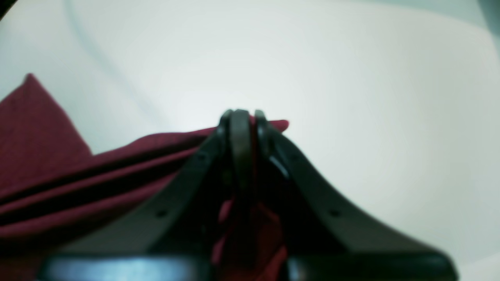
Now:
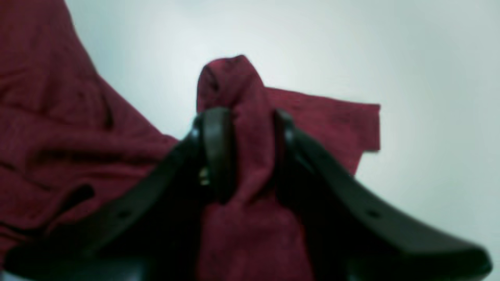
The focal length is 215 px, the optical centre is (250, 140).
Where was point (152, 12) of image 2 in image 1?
[140, 132]
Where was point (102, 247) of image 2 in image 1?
on the gripper
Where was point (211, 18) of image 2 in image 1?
[172, 128]
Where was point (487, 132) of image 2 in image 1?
[339, 154]
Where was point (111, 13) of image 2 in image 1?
[117, 138]
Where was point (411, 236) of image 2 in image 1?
on the gripper
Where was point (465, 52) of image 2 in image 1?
[318, 112]
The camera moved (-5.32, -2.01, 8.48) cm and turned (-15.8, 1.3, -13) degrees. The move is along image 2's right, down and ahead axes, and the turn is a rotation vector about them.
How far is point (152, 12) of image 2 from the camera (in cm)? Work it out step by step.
In image 1: (140, 132)
Lens distortion: small
With the camera's turn undone = (140, 132) rotated by (15.8, -1.3, 13) degrees = (138, 43)
Disparity in y = 43 - 12 = 31 px
Pixels from centre = 43 - 140 = -97 px
Depth = (focal length * move down - pixels from centre * move ahead) / disparity = (215 * (-2.01) - (-97) * 8.48) / 31 = (-432.15 - (-822.56)) / 31 = 390.41 / 31 = 12.6 cm
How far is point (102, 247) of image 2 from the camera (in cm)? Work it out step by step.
In image 1: it moves with the camera, so can't triangulate
Depth by eye ~ 4.5 cm
